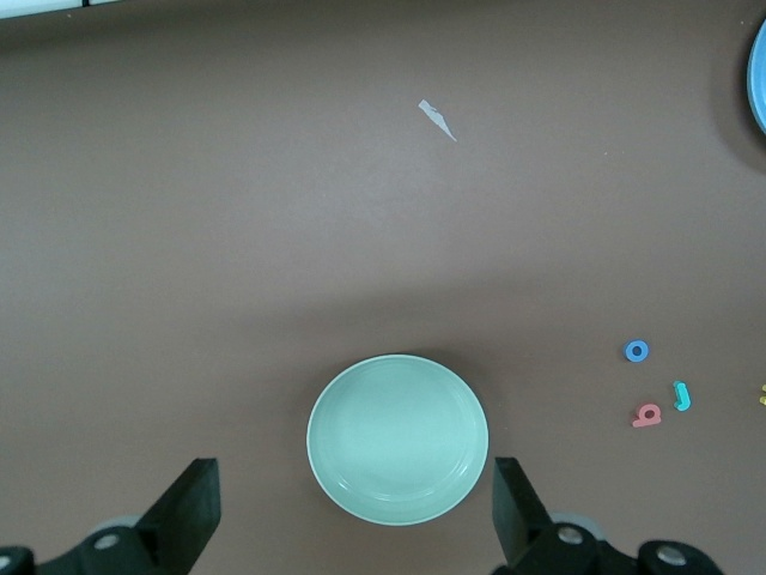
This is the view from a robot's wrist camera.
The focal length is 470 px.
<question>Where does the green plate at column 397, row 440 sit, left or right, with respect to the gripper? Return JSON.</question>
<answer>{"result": "right"}</answer>
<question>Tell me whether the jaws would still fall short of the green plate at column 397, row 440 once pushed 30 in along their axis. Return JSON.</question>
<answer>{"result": false}</answer>
